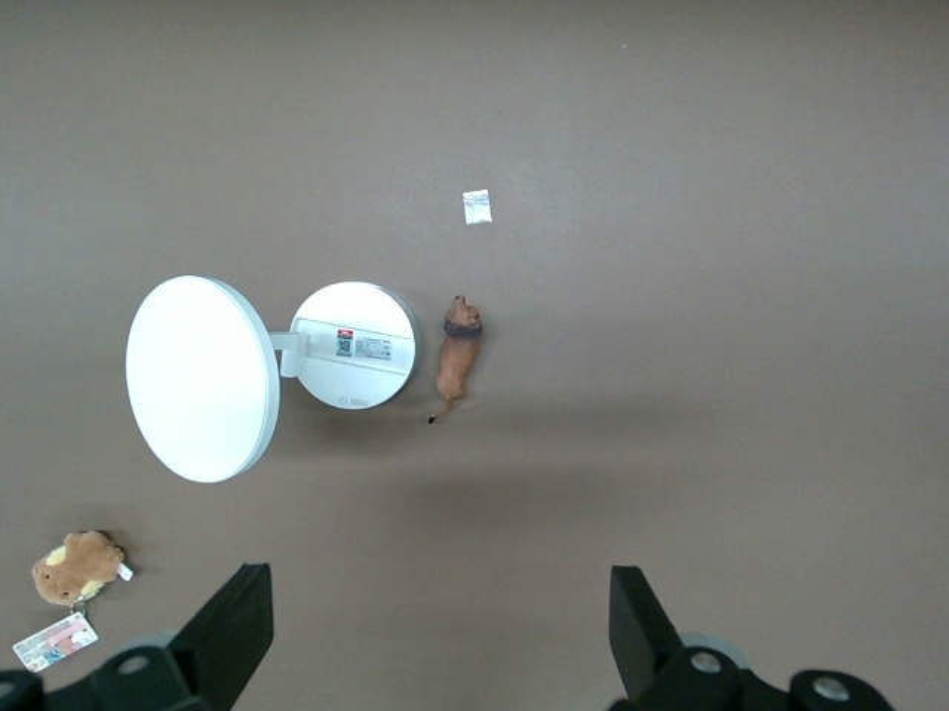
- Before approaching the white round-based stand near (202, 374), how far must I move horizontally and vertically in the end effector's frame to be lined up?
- Left 14.6 centimeters / up 4.1 centimeters.
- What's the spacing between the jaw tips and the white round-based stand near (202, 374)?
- 22.1 centimeters.
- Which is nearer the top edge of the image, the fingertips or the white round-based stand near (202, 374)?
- The white round-based stand near (202, 374).
